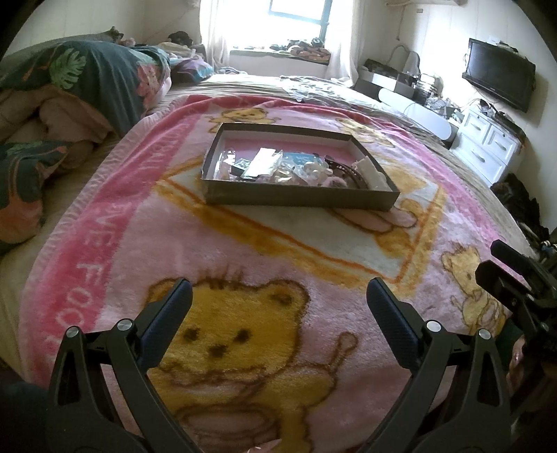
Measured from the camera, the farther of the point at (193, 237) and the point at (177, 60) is the point at (177, 60).
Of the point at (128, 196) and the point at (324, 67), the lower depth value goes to the point at (128, 196).
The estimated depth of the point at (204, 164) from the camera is 28.6 centimeters.
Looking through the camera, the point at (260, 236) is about 24.7 centimeters away.
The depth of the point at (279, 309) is 18.0 centimeters.
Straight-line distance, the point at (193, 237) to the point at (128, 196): 15.7 centimeters.
